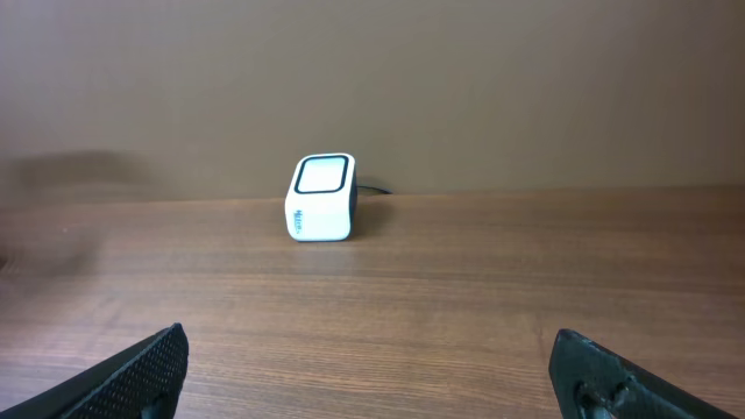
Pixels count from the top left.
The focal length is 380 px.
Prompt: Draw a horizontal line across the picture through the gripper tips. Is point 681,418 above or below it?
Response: below

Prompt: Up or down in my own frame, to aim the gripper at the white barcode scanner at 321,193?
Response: down

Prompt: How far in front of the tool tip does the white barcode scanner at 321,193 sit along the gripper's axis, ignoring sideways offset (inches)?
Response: approximately 15.9 inches

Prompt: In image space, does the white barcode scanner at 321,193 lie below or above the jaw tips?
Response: above

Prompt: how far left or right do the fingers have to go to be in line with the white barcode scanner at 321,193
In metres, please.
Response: 0.067 metres to the left

